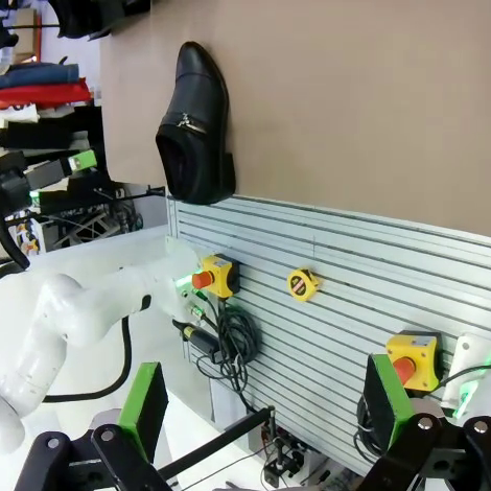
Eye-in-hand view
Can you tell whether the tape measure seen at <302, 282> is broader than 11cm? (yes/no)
No
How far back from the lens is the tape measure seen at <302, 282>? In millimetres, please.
706mm
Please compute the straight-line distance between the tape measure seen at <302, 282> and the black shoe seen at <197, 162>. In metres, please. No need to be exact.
0.30m
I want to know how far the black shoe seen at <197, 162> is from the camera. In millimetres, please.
539mm
